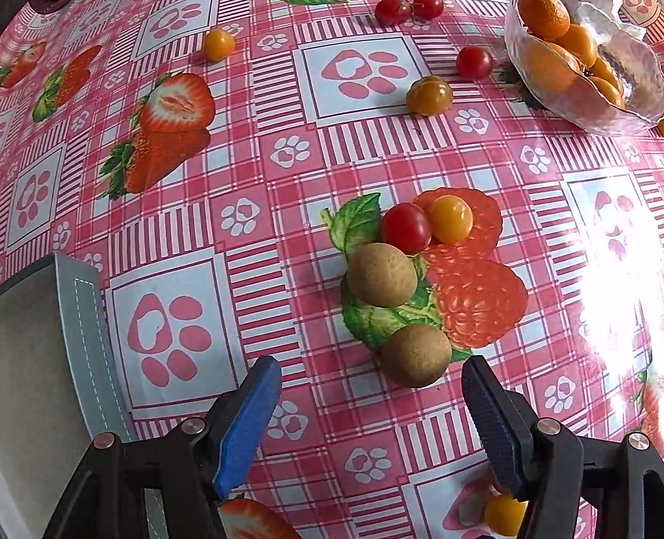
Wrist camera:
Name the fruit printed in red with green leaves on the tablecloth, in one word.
Strawberry

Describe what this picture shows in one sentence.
A robot gripper with two dark fingers is above a red and white patterned tablecloth scattered with small tomatoes and round brown objects, with a bowl of orange fruit and a grey bin at the edges.

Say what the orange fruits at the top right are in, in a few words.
A clear bowl

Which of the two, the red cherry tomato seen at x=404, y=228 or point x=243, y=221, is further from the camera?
point x=243, y=221

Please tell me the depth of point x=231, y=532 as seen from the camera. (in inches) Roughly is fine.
5

